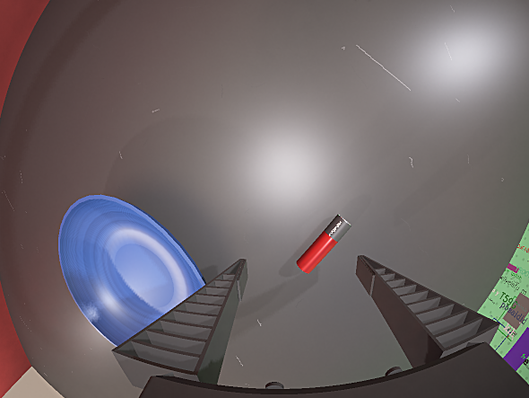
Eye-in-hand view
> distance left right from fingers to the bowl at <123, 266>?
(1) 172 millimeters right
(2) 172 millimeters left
(2) 172 millimeters left
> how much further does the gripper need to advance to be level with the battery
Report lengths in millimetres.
9 millimeters
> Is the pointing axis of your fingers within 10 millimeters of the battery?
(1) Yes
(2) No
(2) No
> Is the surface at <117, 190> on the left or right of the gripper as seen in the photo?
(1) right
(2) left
(2) left
